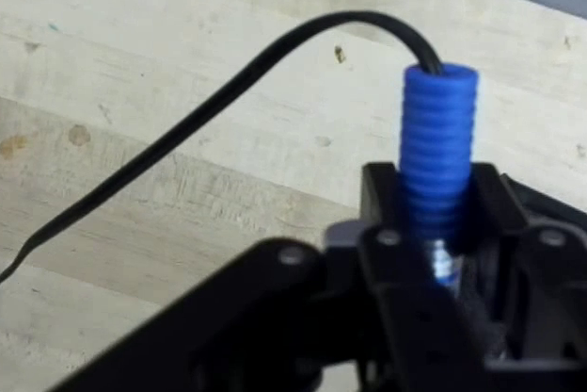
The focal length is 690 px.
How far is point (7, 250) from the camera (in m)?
0.405
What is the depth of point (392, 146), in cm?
38.2
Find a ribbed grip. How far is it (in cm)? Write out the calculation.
Pixel: (439, 95)
Opposite edges: (431, 239), (441, 75)
Size in the image = √((441 - 431)² + (239 - 75)²) = 164 px
Physical size ≈ 3.8 cm
Depth = focal length · physical size / size in the image = 690 · 3.8 / 164 = 16.0 cm
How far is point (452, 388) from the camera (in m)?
0.082
